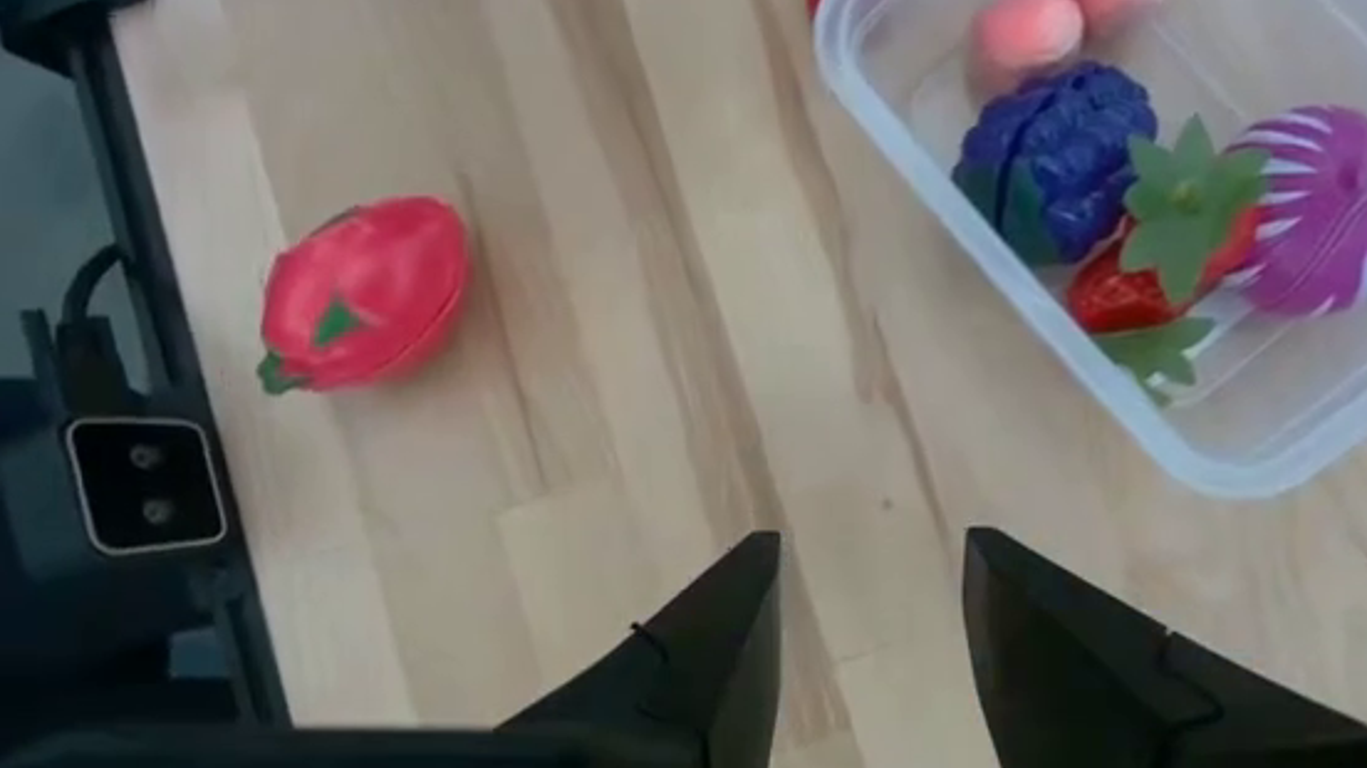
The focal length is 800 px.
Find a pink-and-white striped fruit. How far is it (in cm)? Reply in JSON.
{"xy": [1348, 194], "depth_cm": 19.5}
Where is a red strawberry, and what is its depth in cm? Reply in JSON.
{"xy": [1118, 301], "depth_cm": 21.5}
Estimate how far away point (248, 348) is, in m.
0.279
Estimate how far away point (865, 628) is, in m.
0.250
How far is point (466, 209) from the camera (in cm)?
27.2
